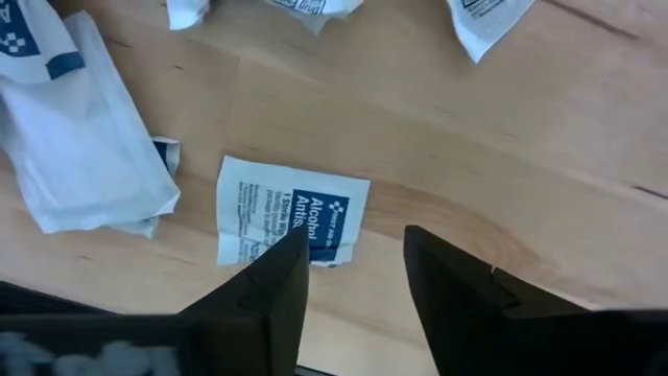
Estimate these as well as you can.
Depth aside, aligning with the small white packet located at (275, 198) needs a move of 0.030 m to the left and 0.010 m up.
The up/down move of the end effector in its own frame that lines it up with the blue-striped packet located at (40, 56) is 0.056 m up.
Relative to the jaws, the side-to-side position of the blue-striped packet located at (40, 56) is 0.086 m to the left.
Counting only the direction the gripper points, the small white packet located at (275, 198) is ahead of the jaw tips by 0.013 m.
